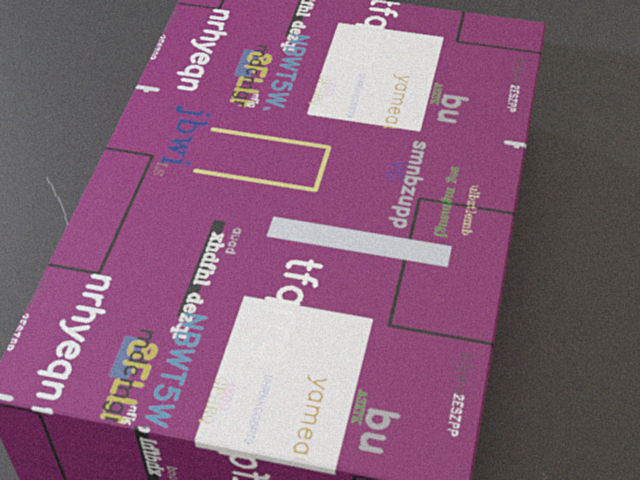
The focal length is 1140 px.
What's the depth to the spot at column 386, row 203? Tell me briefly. Depth: 415mm.
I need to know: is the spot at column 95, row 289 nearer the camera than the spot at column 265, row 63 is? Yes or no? Yes
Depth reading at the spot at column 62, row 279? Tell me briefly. Around 395mm.
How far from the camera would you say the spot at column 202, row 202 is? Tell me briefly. 417mm, roughly.
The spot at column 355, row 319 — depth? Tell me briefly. Close to 382mm.
